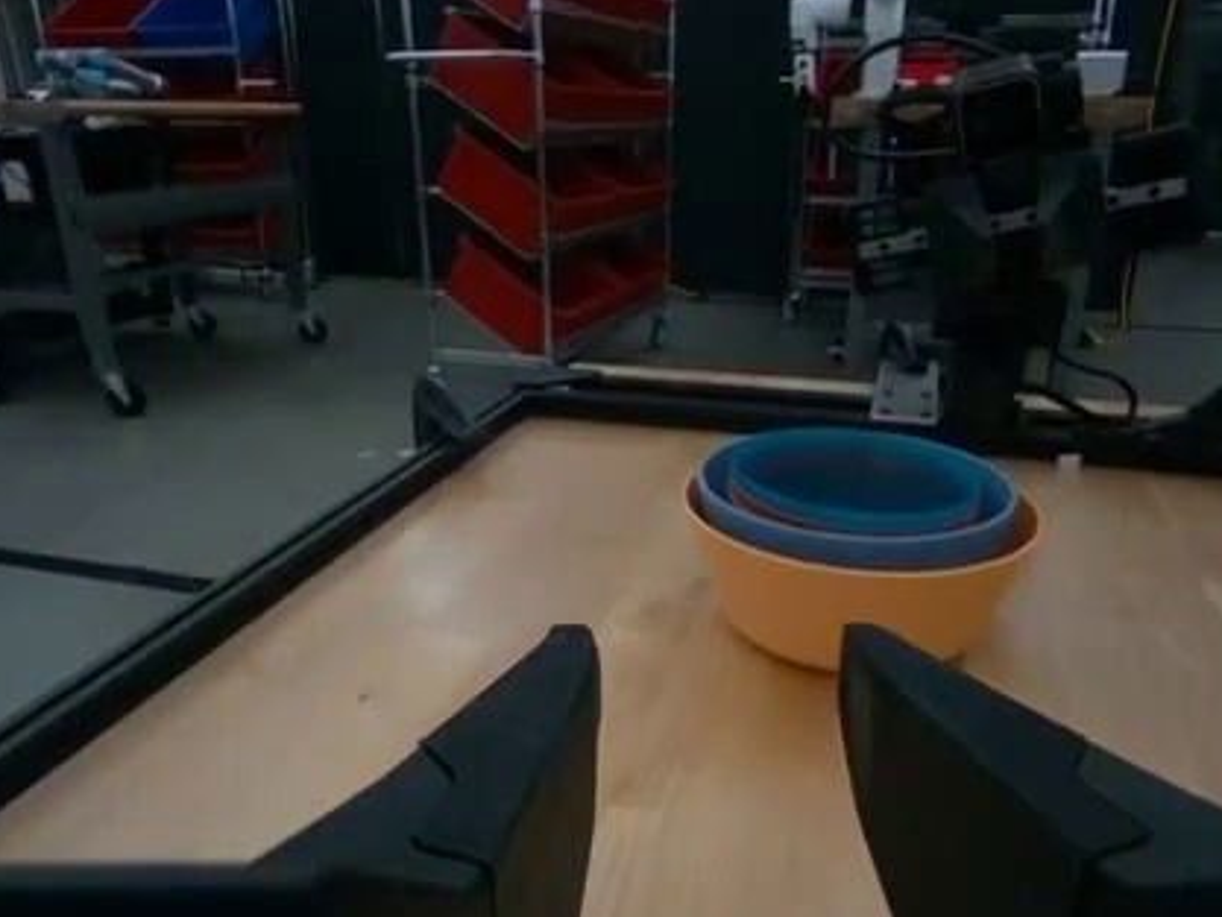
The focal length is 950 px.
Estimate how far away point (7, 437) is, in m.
2.984
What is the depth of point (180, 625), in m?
0.451
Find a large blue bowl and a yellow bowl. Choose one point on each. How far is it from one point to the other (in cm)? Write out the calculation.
Large blue bowl: at (863, 481), depth ≈ 50.2 cm
Yellow bowl: at (792, 599), depth ≈ 40.9 cm
Difference in the image plane ≈ 7.4 cm
Depth difference = 50.2 - 40.9 = 9.3 cm
Total distance = sqrt(difference in the image plane^2 + depth difference^2) = sqrt(7.4^2 + 9.3^2) = 11.9 cm
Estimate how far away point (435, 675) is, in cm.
44.1
